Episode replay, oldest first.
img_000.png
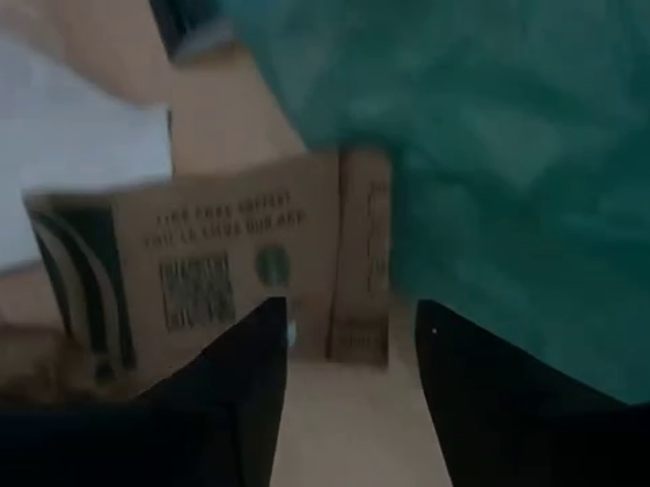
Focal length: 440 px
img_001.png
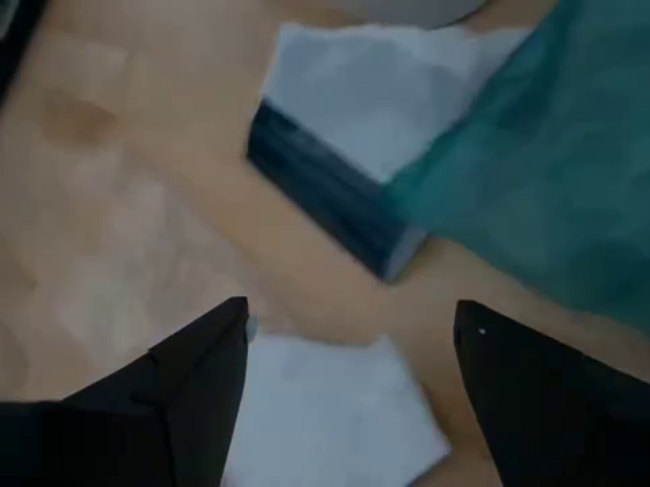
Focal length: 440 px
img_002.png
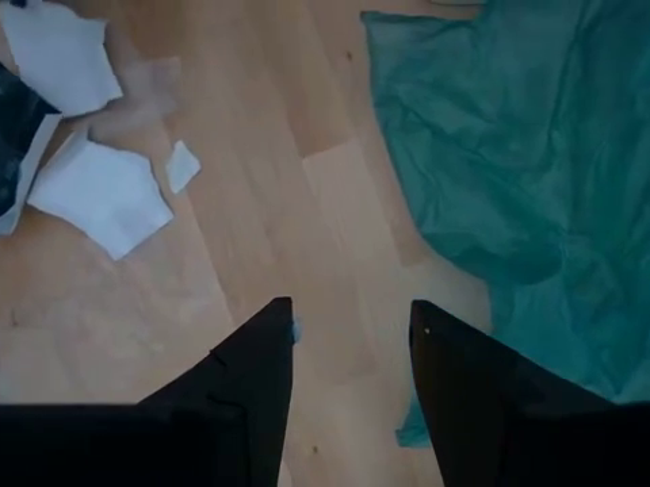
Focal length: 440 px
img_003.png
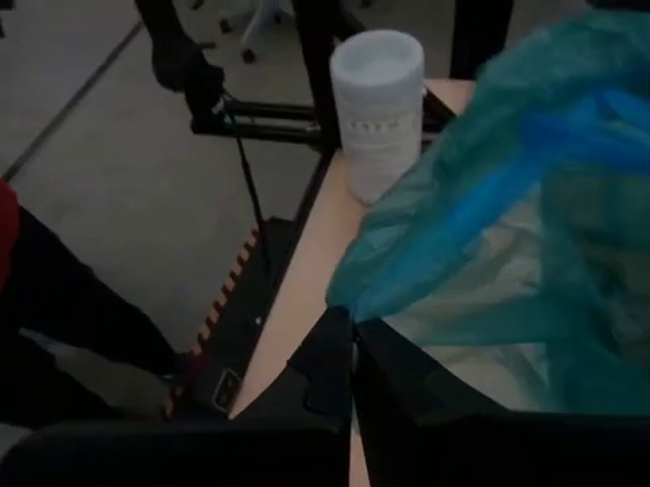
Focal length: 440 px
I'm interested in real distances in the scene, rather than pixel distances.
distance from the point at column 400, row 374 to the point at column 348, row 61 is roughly 50.1 centimeters
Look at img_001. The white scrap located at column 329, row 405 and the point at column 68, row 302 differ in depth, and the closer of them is the white scrap located at column 329, row 405.
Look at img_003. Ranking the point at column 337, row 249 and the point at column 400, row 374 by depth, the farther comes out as the point at column 337, row 249.
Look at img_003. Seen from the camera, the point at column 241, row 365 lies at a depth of 56.4 centimeters.
